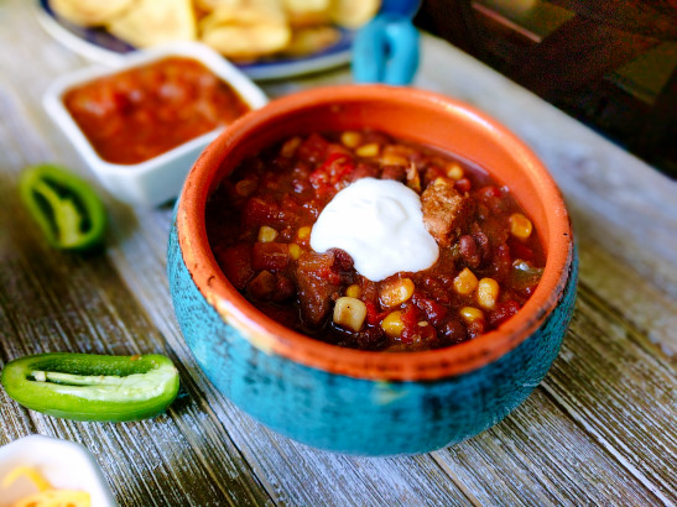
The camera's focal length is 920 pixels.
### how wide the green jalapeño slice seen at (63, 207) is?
0.029 m

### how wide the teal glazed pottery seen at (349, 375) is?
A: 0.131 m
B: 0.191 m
A: 0.131 m

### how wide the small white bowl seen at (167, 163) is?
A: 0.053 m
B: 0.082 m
B: 0.082 m

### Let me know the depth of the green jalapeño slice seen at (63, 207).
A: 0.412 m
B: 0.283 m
A: 0.412 m

